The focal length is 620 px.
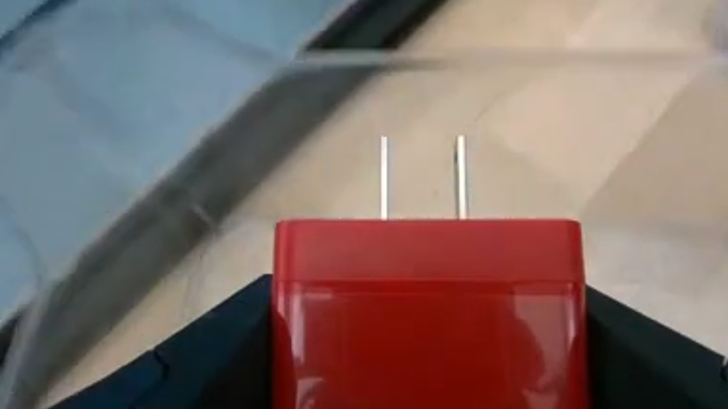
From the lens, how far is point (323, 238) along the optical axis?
0.289 ft

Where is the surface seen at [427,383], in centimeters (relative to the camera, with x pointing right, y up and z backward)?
(0.8, -2.4, -8.3)

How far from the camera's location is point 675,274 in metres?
0.20

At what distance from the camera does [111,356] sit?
216mm

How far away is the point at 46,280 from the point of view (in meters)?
0.22

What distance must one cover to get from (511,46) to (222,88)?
0.12m

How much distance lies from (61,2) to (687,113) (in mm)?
1616

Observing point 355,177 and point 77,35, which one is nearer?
point 355,177

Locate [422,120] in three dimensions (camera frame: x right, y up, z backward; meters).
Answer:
(0.023, 0.033, -0.240)

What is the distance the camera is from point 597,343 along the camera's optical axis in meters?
0.09

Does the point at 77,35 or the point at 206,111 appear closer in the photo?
the point at 206,111

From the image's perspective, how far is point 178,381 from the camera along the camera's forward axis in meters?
0.07

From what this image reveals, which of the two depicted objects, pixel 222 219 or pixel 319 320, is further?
pixel 222 219

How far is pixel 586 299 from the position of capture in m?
0.10

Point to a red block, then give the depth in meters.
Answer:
[424, 347], 0.084 meters

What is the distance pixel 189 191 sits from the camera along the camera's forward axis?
23.2 cm

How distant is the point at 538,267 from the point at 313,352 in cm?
3.3

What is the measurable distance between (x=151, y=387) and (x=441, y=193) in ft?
0.56
